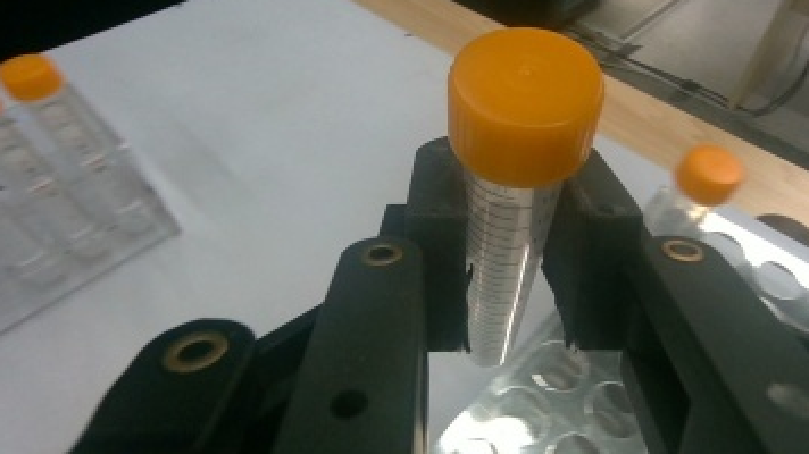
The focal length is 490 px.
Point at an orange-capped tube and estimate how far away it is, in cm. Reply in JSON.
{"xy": [526, 132], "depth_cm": 6.7}
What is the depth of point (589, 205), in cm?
7.9
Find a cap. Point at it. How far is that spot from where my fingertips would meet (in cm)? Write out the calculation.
Where the fingertips would meet: pixel (506, 221), depth: about 11.2 cm
Cap: pixel (30, 78), depth: about 20.8 cm
Forward = object depth - fingertip depth = 20.8 - 11.2 = 9.6 cm
Right of the fingertips: about -19.4 cm
Down from the fingertips: about -5.4 cm
Distance = sqrt(forward^2 + right^2 + down^2) = sqrt(9.6^2 + (-19.4)^2 + (-5.4)^2) = 22.3 cm
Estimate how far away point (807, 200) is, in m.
0.37
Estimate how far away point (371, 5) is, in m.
0.54
